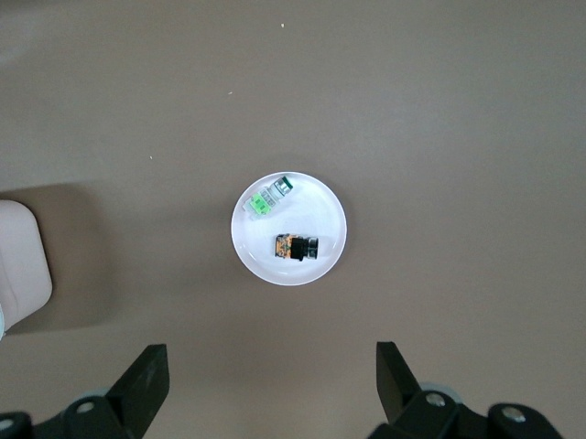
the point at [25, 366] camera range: 65.6cm
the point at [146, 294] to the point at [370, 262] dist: 38.9cm
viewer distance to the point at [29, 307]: 55.4cm
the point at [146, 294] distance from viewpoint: 61.6cm
